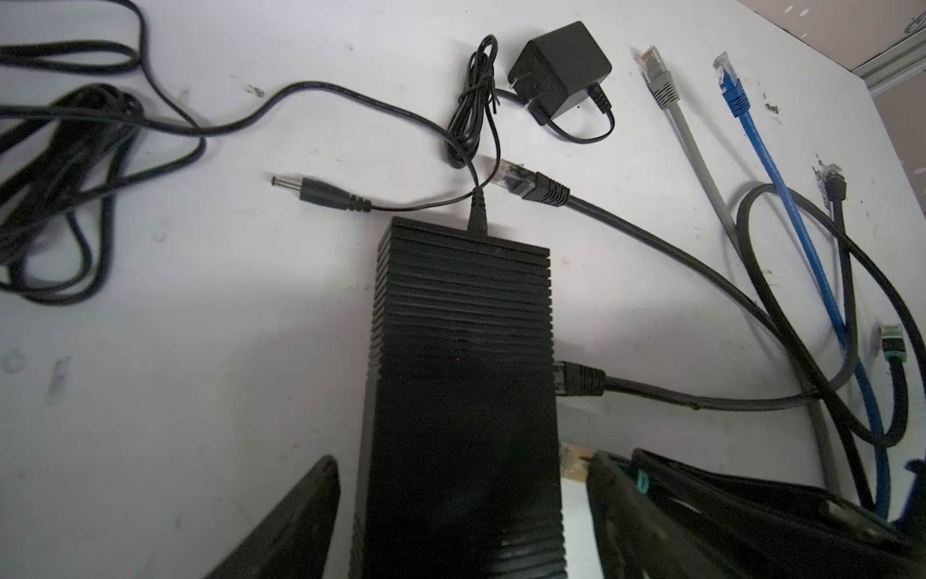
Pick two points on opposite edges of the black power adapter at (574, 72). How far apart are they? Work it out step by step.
Physical size ≈ 5.6 cm
Opposite edges: (518, 95), (608, 60)
Size in pixels = √((608 − 518)² + (95 − 60)²) = 97 px
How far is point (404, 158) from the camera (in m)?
0.150
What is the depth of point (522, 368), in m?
0.117
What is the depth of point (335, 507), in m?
0.092
